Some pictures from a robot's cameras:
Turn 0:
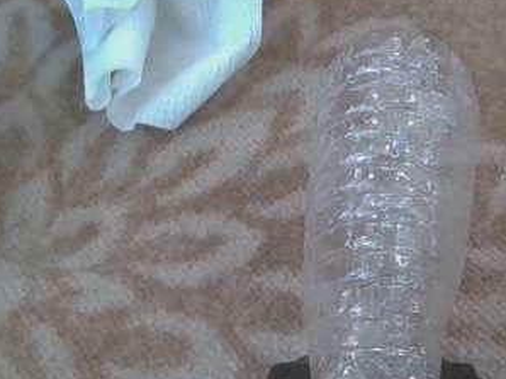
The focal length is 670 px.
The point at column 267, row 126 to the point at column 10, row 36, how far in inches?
About 6.2 in.
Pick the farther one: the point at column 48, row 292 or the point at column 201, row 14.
The point at column 201, row 14 sits farther back.
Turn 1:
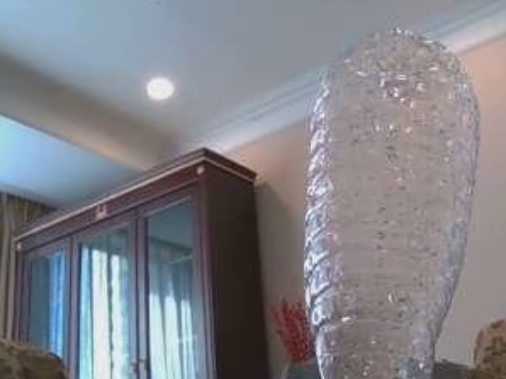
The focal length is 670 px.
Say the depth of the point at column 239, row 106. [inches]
Its depth is about 154.2 in.
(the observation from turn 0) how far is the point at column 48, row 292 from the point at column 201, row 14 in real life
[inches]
Just about 5.7 in.
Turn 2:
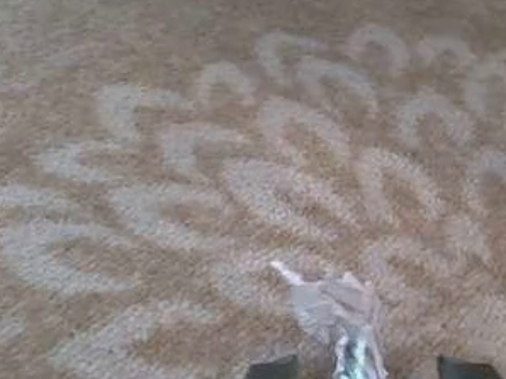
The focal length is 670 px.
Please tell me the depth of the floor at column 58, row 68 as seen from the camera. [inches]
I'd estimate 14.8 in.
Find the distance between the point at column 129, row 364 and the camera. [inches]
Maybe 9.2 in.
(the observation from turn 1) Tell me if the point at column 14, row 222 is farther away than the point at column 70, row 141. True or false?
True.
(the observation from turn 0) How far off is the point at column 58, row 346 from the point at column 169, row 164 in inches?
That's roughly 3.6 in.
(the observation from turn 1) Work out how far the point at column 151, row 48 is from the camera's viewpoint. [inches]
Its depth is about 133.9 in.
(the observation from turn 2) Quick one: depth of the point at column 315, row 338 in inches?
The depth is 9.4 in.
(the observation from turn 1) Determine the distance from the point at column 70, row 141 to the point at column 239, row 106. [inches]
They're about 37.3 in apart.
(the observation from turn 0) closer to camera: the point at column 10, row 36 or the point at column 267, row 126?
The point at column 267, row 126 is closer to the camera.
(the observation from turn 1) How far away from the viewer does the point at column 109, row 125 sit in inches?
It's about 156.4 in away.
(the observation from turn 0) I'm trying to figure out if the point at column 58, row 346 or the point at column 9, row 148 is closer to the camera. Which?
The nearer one is the point at column 58, row 346.
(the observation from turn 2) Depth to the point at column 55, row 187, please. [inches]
It's about 12.0 in away.
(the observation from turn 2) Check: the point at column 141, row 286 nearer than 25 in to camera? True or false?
True.
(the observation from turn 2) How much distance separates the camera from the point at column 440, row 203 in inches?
That's 11.5 in.
